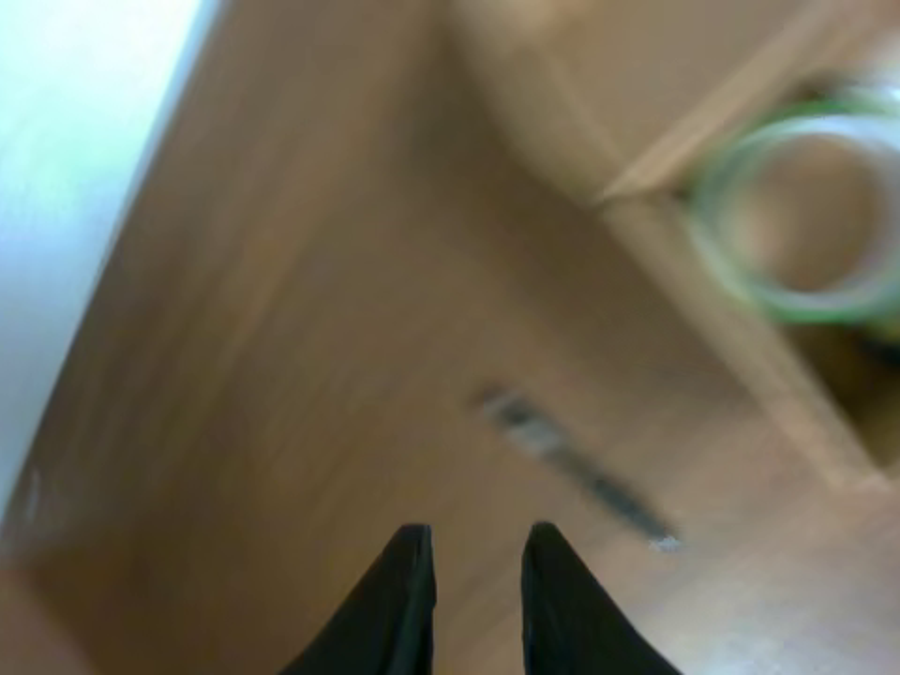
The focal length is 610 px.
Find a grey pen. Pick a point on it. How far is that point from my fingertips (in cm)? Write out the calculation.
Where the fingertips would meet: pixel (478, 555), depth ≈ 9.5 cm
Grey pen: pixel (531, 430), depth ≈ 36.5 cm
Forward = object depth - fingertip depth = 36.5 - 9.5 = 27.0 cm
Right of the fingertips ≈ 2.9 cm
Down from the fingertips ≈ 2.0 cm
Distance = √(forward² + right² + down²) = √(27.0² + 2.9² + 2.0²) = 27.2 cm
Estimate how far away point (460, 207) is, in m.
0.36
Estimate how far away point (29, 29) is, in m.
0.34
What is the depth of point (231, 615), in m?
0.50
